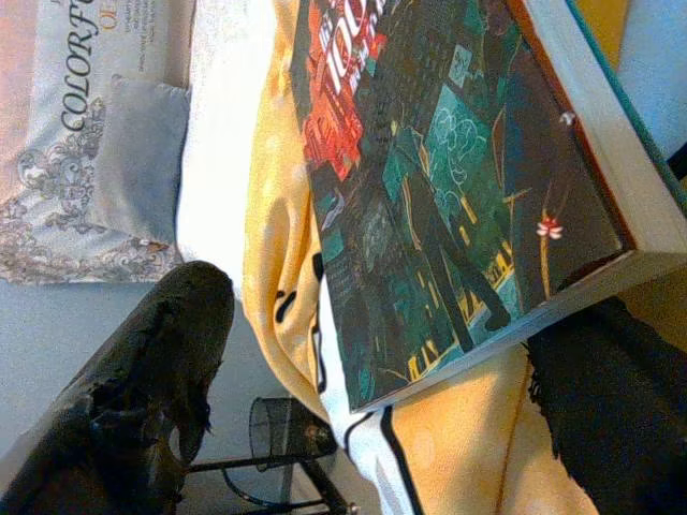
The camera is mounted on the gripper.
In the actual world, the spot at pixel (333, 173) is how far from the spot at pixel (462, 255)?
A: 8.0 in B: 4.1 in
B
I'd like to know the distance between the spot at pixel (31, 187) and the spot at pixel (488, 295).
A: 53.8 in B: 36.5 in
A
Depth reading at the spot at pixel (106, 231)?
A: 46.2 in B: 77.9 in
A
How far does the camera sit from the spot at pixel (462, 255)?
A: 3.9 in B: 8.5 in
A
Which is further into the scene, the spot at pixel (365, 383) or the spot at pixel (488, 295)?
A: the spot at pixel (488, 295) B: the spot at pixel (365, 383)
B
